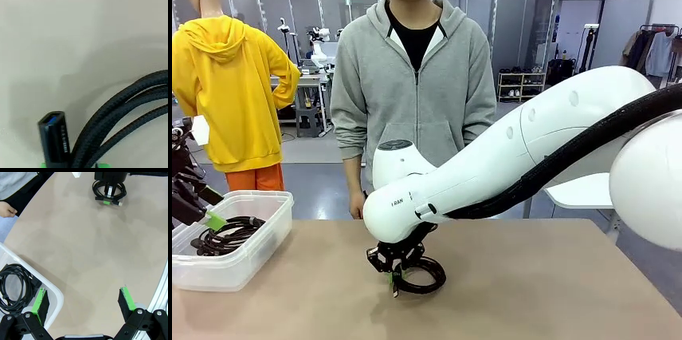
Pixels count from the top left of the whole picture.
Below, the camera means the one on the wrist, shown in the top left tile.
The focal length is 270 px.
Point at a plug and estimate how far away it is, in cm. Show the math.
Location: (53, 135)
Opposite edges: (43, 150), (69, 147)
Size in the image = √((69 − 43)² + (150 − 147)²) = 26 px
Actual size ≈ 1.2 cm
Depth = focal length × actual size ÷ size in the image = 270 × 1.2 ÷ 26 = 12.5 cm
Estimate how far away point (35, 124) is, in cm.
16.0
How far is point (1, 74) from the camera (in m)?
0.150
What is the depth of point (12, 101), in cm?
15.6
